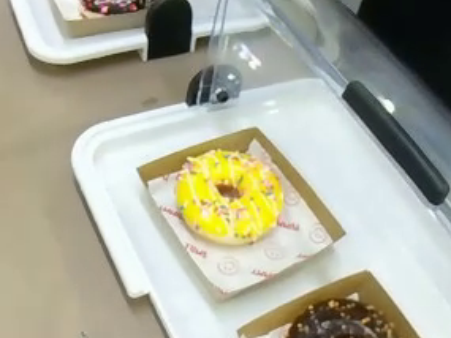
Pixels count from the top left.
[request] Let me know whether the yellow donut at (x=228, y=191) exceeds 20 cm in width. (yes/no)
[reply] no
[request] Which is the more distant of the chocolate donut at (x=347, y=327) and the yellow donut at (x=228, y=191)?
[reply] Probably the yellow donut.
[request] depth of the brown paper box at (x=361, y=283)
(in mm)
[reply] 460 mm from the camera.
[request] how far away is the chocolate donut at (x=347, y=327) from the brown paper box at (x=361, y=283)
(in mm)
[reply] That's roughly 55 mm.
